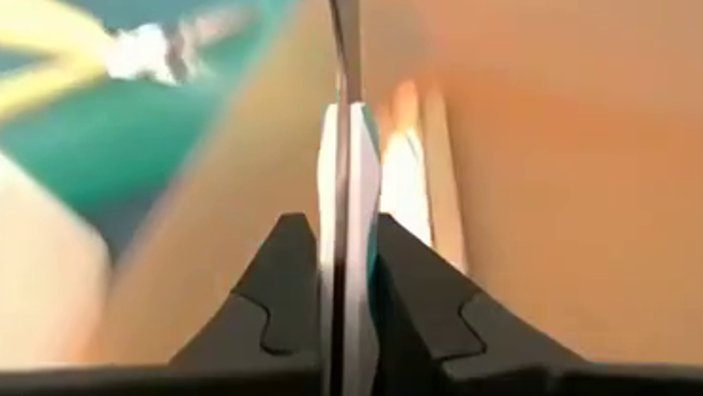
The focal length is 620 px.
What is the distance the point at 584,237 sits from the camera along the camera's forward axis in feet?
0.706

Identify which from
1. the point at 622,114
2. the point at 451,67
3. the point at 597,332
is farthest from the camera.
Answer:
the point at 451,67

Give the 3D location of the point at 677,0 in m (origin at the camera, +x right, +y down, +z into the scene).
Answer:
(0.108, -0.066, 0.217)

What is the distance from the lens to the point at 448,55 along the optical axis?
0.263 m

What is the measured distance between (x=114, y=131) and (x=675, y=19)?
0.220 meters

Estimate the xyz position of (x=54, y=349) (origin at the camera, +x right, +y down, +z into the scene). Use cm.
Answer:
(-11.4, 5.9, 22.9)

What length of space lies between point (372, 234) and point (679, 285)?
140 mm

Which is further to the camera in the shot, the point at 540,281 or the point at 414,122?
the point at 414,122

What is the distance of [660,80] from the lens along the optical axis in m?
0.230

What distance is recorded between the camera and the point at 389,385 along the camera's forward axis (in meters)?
0.081

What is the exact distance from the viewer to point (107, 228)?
29.9 centimetres

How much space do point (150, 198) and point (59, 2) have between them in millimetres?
123

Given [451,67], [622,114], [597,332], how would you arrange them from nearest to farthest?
[597,332]
[622,114]
[451,67]

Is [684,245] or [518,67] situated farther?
[518,67]

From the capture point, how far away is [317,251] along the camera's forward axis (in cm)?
9.0

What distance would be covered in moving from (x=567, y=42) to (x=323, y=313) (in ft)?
0.658

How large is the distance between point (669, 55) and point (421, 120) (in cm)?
8.9

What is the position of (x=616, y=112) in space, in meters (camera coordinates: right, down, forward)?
(0.094, -0.031, 0.232)

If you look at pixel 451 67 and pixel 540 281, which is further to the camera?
pixel 451 67

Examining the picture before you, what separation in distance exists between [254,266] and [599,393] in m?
0.053

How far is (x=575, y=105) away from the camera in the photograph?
239 mm

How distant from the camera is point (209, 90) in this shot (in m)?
0.256

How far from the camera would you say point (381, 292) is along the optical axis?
0.270 feet
